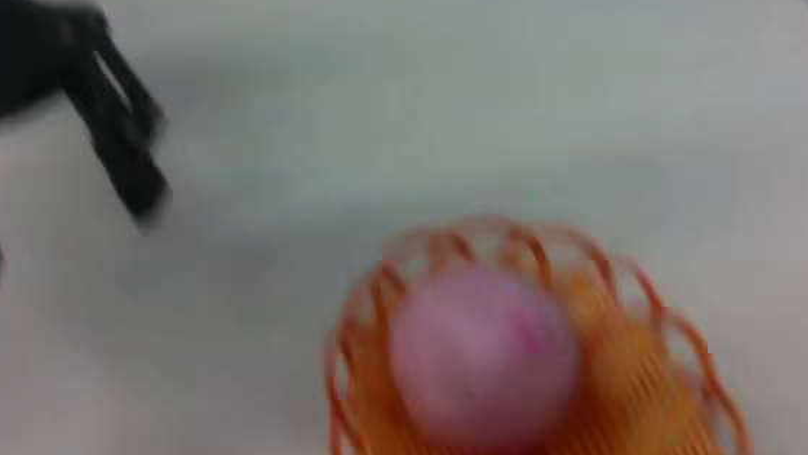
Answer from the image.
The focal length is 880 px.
From this photo, how wide is the peach at (x=484, y=362)?
[a] 6.1 cm
[b] 9.9 cm
[a]
Judging from the image, how far is the basket at (x=657, y=404) from the peach at (x=484, y=362)?
[a] 20.3 cm
[b] 6.7 cm
[c] 11.7 cm
[d] 3.8 cm
[b]
How far is the basket at (x=657, y=404) from me, looking through this camera?
[a] 29.6 cm
[b] 98.3 cm
[c] 53.9 cm
[a]
